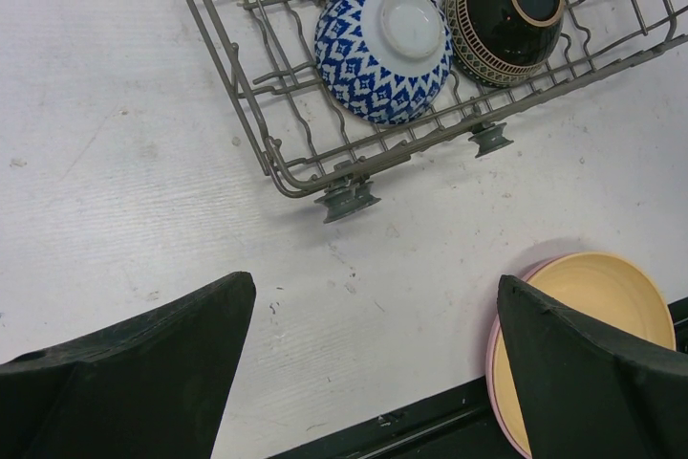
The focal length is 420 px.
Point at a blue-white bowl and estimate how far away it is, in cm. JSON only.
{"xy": [383, 43], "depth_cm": 29.6}
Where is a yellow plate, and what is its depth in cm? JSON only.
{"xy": [594, 281], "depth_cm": 39.9}
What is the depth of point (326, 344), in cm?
33.0
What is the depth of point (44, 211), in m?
0.272
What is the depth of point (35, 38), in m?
0.276
